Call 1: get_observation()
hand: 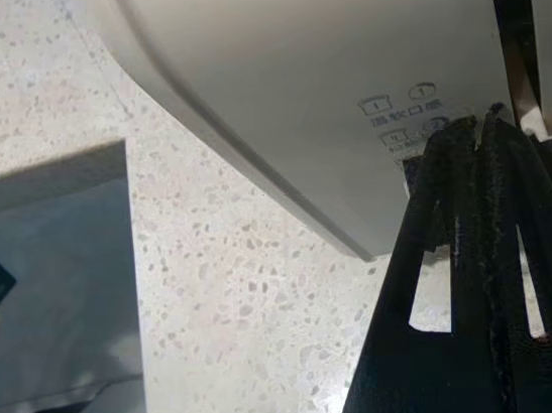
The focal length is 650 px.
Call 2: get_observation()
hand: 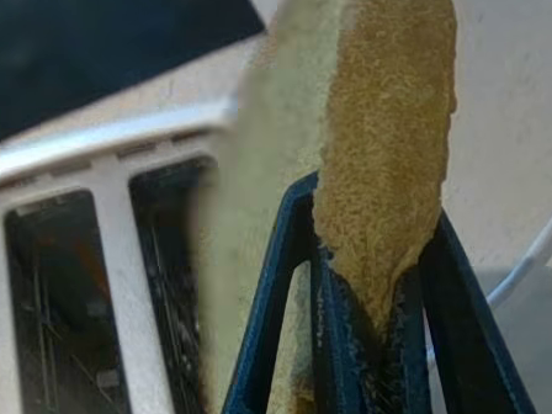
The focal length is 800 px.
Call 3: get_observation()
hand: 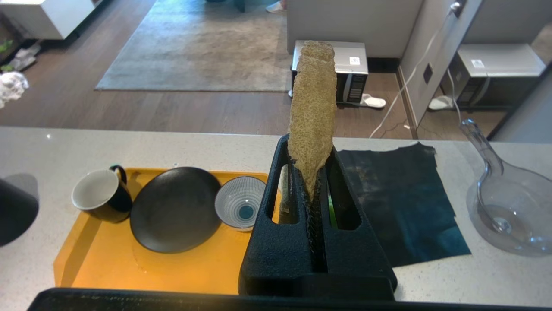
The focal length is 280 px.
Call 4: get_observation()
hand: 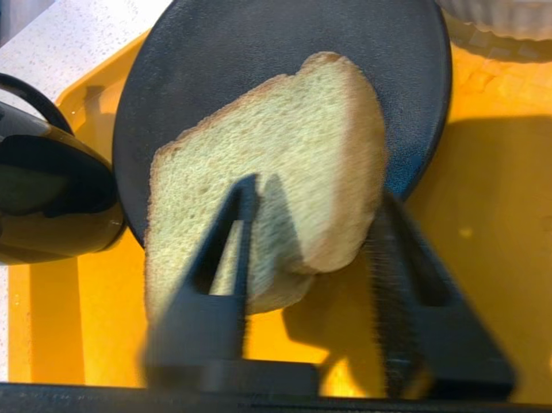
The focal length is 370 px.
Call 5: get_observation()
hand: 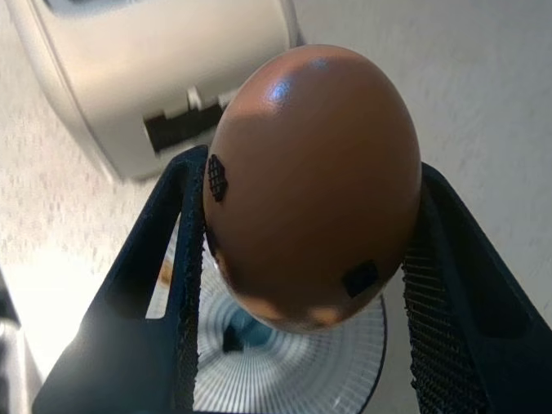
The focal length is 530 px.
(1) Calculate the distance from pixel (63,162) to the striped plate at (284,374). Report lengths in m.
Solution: About 0.222 metres apart.
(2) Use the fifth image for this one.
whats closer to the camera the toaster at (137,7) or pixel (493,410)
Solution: Looks like pixel (493,410).
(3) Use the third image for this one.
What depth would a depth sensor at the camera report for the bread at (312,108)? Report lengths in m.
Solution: Depth: 0.108 metres.
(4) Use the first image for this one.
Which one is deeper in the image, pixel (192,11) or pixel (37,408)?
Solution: Pixel (37,408) is the more distant one.
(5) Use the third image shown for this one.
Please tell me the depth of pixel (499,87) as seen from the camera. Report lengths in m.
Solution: Close to 1.851 metres.
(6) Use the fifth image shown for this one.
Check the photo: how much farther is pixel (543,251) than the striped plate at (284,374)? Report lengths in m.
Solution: Pixel (543,251) sits 0.062 metres further back.
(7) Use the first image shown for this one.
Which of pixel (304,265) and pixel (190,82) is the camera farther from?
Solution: It would be pixel (304,265).
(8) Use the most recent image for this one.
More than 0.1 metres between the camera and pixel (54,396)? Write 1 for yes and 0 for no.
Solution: 0
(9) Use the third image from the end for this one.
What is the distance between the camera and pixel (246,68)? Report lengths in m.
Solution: It's roughly 2.186 metres from the lens.
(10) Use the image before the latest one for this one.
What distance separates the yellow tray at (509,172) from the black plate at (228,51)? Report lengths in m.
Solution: 0.158 metres or so.
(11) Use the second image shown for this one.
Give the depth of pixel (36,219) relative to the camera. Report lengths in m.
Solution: It's 0.258 metres away.
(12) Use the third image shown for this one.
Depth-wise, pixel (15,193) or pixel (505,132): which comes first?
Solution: That's pixel (15,193).
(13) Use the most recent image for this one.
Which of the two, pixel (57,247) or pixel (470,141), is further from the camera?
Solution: Pixel (470,141).
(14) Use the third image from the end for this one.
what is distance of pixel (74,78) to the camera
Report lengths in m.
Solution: About 2.206 metres from the camera.
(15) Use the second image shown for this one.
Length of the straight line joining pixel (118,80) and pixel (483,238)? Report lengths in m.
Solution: I get 0.240 metres.
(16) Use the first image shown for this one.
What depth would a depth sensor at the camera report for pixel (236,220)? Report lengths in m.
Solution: It's 0.260 metres away.
